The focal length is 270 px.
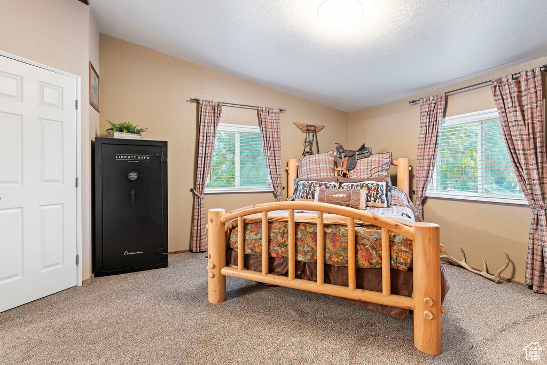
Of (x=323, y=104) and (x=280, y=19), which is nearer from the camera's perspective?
(x=280, y=19)

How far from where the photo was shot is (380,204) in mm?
2926

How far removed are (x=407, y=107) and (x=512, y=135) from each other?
52.2 inches

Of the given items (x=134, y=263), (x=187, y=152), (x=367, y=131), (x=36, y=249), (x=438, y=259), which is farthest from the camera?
(x=367, y=131)

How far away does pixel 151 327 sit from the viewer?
179cm

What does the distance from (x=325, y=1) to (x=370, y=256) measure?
1833 millimetres

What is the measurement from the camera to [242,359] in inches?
57.9

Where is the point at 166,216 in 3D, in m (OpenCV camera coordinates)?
(-1.20, 0.38, 3.03)

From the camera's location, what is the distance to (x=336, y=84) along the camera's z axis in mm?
3547

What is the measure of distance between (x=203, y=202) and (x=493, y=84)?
3537 millimetres

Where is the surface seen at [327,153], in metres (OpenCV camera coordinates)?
(0.77, -0.42, 3.84)

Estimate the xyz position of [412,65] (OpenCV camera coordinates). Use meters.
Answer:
(1.46, -1.23, 2.84)

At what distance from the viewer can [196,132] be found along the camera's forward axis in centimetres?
367

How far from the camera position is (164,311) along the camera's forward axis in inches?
79.0

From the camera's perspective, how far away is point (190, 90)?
3.62m

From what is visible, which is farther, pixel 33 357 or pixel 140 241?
pixel 140 241

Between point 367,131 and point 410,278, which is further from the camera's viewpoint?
point 367,131

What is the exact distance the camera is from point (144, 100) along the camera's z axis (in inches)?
132

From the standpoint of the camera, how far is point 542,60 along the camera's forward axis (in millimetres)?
2467

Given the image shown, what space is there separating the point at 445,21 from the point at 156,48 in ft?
10.2

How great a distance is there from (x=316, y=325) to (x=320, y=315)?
0.50ft

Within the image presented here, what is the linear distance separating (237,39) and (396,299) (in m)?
2.70

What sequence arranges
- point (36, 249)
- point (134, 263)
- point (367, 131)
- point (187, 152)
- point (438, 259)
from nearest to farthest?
point (438, 259) < point (36, 249) < point (134, 263) < point (187, 152) < point (367, 131)
